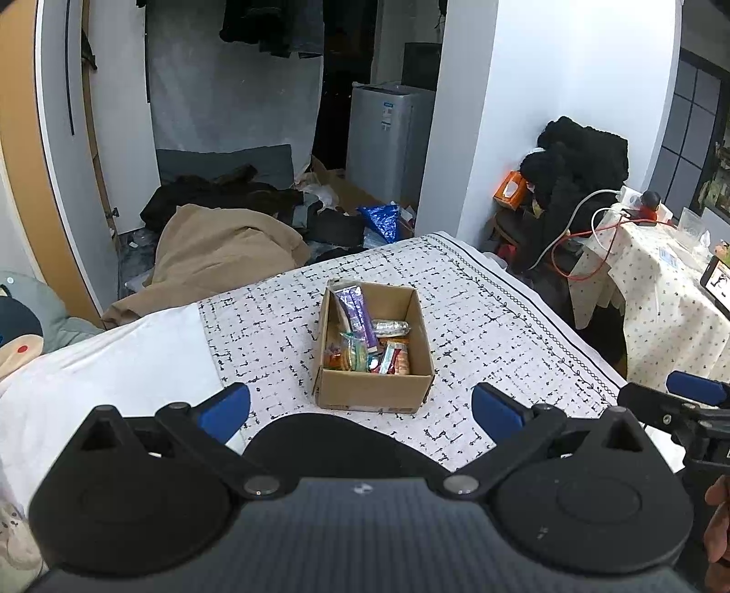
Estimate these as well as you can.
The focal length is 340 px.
### How far does the table at column 479, row 319 lie from the point of view of this shot? [centimetres]
Roughly 69 centimetres

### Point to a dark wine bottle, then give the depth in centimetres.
No dark wine bottle in this image

### Is point column 439, row 188 further away from the camera than point column 321, row 178? Return a boolean.
False

